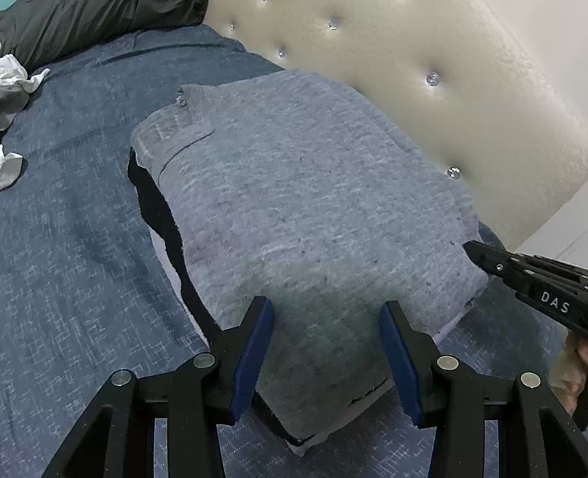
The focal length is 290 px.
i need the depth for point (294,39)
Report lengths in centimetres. About 44.7 cm.
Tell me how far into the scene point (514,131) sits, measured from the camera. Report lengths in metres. 0.269 m from the camera.
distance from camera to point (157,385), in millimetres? The depth is 72 mm.
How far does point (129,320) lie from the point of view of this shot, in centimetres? Maybe 22.0 cm.
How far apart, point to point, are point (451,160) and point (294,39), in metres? It's about 0.353 m.
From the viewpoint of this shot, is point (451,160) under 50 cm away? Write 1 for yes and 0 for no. 1
